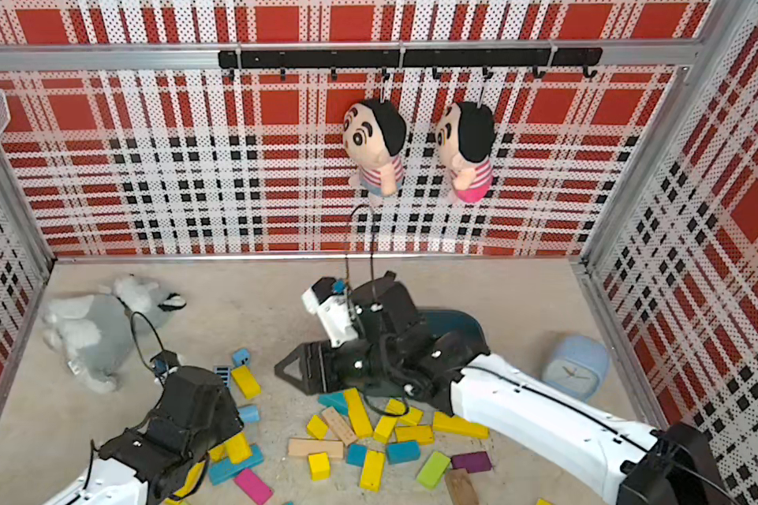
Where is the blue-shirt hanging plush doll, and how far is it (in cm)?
(375, 129), 92.8 cm
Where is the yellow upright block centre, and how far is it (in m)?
(373, 469), 0.926 m
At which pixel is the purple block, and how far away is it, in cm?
(471, 461), 93.8 cm
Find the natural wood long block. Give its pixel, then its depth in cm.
(293, 446), 95.2 cm
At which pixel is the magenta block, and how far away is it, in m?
(252, 484), 0.918 m
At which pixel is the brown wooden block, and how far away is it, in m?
(462, 492), 0.884 m
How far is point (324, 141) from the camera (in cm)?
107.8
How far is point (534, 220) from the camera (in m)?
1.22
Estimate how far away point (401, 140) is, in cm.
97.0
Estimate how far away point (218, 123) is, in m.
1.03
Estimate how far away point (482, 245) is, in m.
1.27
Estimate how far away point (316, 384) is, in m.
0.72
